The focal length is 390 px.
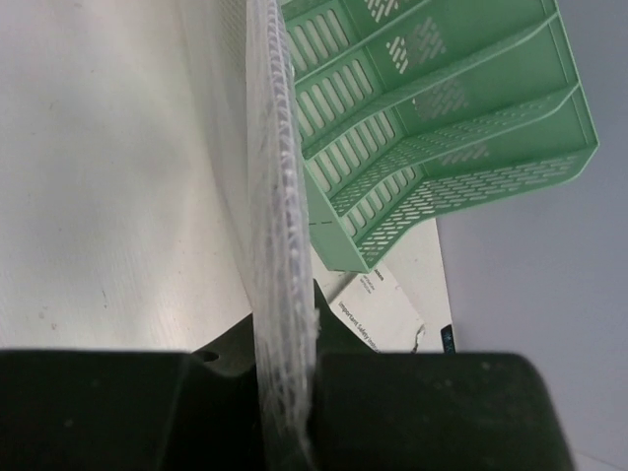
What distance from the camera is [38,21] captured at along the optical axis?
14.98 inches

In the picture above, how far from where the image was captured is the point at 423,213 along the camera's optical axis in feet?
1.80

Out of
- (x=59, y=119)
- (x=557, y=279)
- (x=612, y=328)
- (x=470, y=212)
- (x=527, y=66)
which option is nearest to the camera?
(x=59, y=119)

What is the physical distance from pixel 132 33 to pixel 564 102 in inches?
19.74

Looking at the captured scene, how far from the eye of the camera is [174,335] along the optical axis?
44.1cm

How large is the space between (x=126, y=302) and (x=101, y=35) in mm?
287

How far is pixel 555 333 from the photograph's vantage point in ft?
1.88

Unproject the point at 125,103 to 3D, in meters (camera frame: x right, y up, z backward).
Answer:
(-0.206, 0.144, -0.421)

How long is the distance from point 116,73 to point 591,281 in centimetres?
64.5

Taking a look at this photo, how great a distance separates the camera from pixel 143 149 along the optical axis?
1.410 ft

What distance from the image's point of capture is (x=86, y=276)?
1.293 ft

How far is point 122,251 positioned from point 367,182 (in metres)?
0.32

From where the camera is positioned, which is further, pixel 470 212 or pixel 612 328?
pixel 470 212

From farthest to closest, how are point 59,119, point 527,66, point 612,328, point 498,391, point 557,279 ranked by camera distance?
point 557,279, point 612,328, point 527,66, point 59,119, point 498,391

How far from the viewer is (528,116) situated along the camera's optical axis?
0.43 metres

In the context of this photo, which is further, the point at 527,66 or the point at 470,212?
the point at 470,212

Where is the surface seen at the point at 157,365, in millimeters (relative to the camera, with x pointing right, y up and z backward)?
(-14, -11, -33)

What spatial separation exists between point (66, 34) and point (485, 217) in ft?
1.99

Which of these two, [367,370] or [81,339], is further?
[81,339]

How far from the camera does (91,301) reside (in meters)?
0.40

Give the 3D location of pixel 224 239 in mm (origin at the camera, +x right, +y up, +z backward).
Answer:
(-111, -6, -479)

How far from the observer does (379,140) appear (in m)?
0.62

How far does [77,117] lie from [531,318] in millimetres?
669
